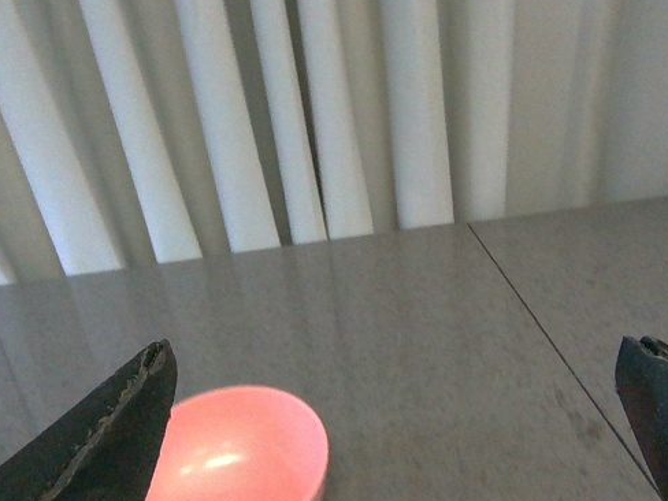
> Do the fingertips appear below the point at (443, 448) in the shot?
no
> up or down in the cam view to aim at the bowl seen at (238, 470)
down
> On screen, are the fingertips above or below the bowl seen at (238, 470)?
above
